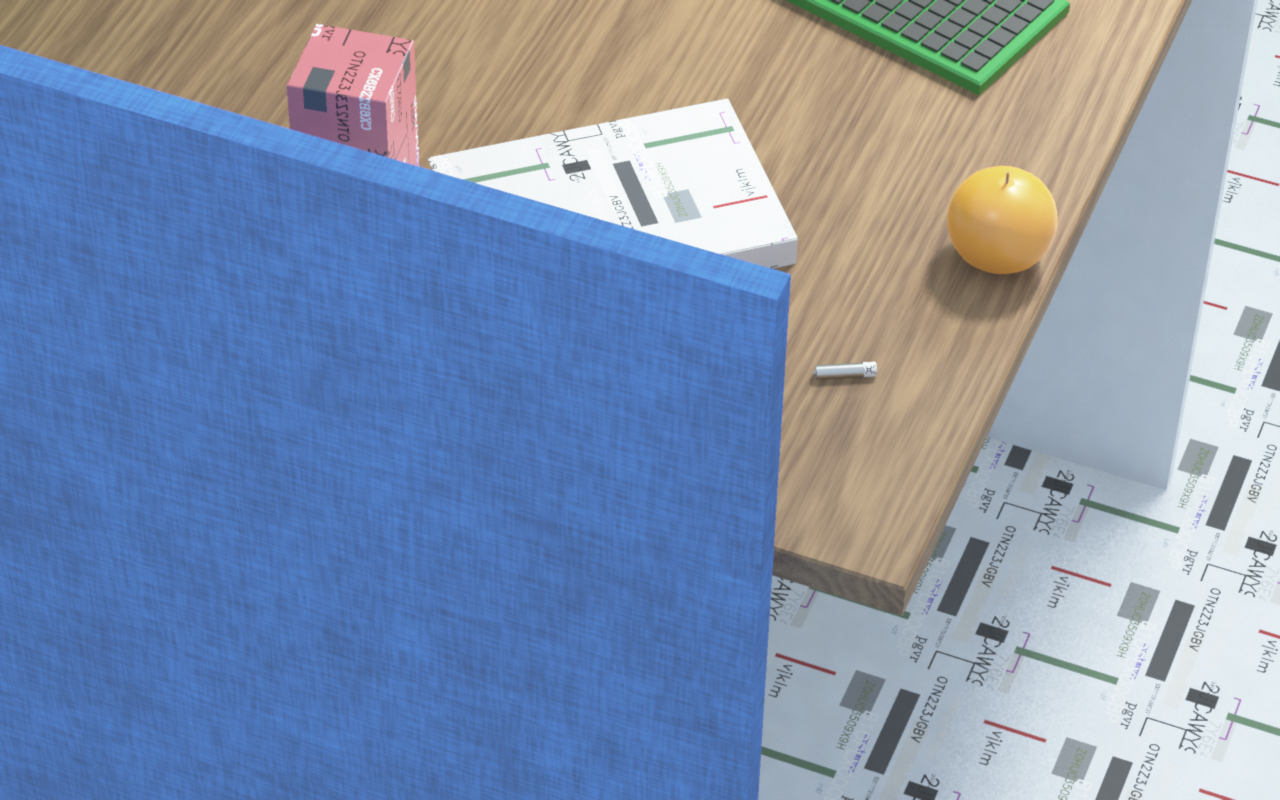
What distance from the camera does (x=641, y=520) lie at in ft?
6.28

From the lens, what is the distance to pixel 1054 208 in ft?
8.53

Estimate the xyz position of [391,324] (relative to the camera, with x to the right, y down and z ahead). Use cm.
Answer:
(-13.3, -4.0, 188.5)

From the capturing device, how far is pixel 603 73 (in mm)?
2779

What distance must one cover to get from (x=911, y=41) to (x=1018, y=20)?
9.0 centimetres

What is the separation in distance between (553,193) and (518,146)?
0.06 meters

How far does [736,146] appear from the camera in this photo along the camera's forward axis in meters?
2.68

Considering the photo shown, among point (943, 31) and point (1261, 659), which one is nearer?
point (943, 31)

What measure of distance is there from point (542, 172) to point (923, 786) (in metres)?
0.98

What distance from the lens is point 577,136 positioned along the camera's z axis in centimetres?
268.8

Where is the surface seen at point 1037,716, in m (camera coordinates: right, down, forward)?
(0.389, 0.310, 3.454)

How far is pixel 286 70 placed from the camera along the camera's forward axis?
9.108ft

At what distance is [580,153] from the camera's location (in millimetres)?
2675

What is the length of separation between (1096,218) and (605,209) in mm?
945

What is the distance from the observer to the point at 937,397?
2.54m

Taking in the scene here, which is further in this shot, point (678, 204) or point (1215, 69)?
point (1215, 69)

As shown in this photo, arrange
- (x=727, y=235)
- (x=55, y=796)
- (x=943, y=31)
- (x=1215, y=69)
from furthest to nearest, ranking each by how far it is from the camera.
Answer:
(x=1215, y=69) → (x=943, y=31) → (x=727, y=235) → (x=55, y=796)

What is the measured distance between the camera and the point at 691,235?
2613 millimetres

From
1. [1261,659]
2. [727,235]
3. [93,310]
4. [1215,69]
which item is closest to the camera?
[93,310]

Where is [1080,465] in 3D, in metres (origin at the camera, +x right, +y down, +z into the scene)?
(0.461, 0.069, 3.690)

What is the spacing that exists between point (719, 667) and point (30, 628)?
49.3cm

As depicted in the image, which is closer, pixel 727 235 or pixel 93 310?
pixel 93 310

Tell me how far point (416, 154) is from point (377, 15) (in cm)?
30.0
